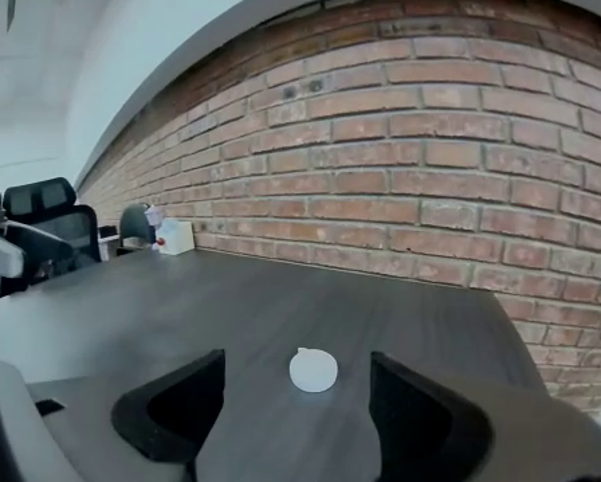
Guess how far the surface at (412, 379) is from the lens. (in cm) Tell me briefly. The surface at (412, 379) is at a depth of 6.1 cm.
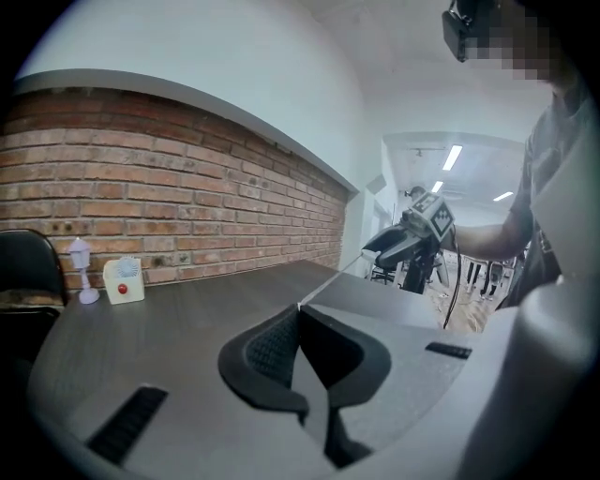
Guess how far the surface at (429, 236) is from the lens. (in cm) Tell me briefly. The surface at (429, 236) is at a depth of 21.5 cm.
